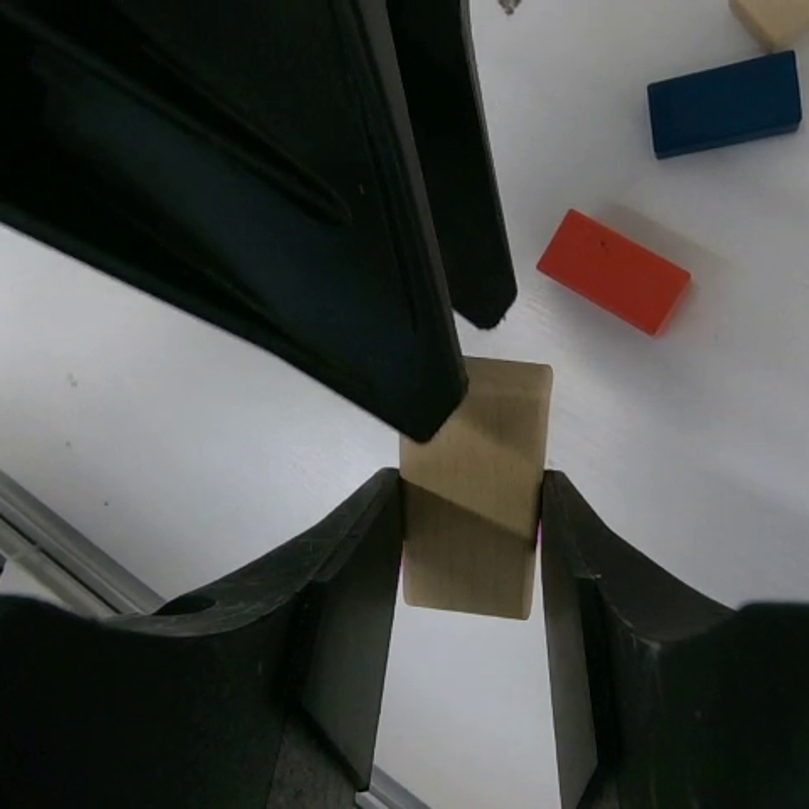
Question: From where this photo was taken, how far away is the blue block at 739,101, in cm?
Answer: 27.3

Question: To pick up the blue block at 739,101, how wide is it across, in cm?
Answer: 3.2

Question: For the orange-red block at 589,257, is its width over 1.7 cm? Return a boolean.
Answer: true

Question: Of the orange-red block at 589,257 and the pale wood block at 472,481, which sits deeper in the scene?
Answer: orange-red block

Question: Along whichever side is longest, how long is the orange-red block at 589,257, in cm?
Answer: 5.9

